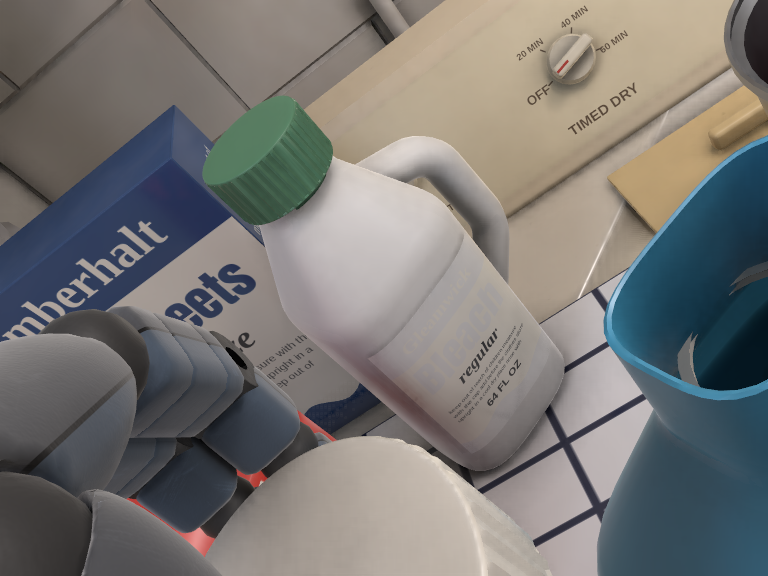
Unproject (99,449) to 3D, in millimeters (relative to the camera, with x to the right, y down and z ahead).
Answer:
(-34, 20, 87)

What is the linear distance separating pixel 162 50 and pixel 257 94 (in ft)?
0.430

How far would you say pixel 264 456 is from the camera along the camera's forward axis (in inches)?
6.10

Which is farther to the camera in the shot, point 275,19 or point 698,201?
point 275,19

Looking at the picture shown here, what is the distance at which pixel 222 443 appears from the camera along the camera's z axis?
0.152 m

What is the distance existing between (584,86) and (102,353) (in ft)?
1.911

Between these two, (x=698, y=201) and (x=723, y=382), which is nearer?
(x=698, y=201)

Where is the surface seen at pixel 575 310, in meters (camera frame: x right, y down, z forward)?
(0.142, 0.017, 0.532)

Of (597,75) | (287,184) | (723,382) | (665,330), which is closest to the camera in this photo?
(665,330)

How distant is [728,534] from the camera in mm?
156

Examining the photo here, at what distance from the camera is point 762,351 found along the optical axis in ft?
0.810

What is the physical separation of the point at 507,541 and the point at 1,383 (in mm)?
91

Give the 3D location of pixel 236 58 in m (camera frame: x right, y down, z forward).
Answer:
(-0.192, -0.299, 0.935)

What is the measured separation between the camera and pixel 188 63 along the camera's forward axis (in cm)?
92.7

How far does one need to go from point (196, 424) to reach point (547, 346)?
14.52 inches

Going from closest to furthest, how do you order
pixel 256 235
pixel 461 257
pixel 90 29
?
pixel 461 257 < pixel 256 235 < pixel 90 29

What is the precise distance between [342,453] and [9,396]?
0.266ft

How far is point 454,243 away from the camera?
40.7 cm

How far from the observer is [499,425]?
46.4 cm

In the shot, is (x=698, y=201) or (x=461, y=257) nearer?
(x=698, y=201)

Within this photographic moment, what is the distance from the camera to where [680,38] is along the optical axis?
594 millimetres

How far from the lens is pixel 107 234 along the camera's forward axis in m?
0.452

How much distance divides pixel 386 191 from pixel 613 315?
25.1cm
